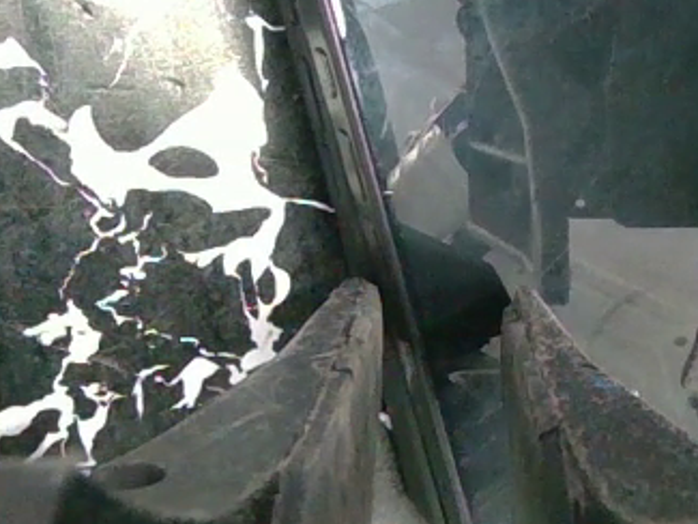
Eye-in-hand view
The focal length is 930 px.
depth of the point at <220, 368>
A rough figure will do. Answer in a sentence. Along the camera's viewing axis, the point at <220, 368> is 15 cm out.
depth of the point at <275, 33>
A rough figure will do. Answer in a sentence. Along the camera's viewing axis, the point at <275, 33> is 13 cm out.
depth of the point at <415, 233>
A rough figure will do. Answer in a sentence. Along the camera's viewing axis, the point at <415, 233> is 14 cm out.
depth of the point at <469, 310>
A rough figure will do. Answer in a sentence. Along the camera's viewing axis, the point at <469, 310> is 15 cm out.
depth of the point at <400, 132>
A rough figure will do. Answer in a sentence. Along the camera's viewing axis, the point at <400, 132> is 13 cm out.
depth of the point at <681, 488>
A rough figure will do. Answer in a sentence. Along the camera's viewing axis, the point at <681, 488> is 7 cm out.
